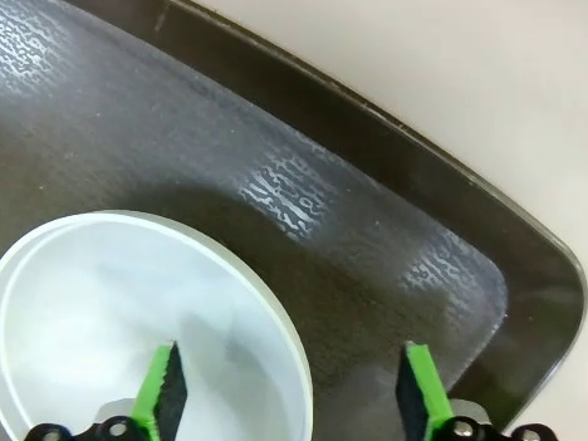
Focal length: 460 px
So is the surface at [403, 289] further from the camera than 90 millimetres, would you say? Return a boolean. True
please estimate depth for the surface at [385, 362] 169 millimetres
Camera-to-surface at [432, 27] range? 152 millimetres
How far into the scene is the surface at [579, 76], counting from the camera? 148 millimetres
Are the camera and the surface at [569, 29] more than 80 millimetres apart? Return a boolean. True
Camera distance of the surface at [140, 248]? 145 millimetres
Looking at this photo, what's the depth of the surface at [28, 194]? 174 millimetres
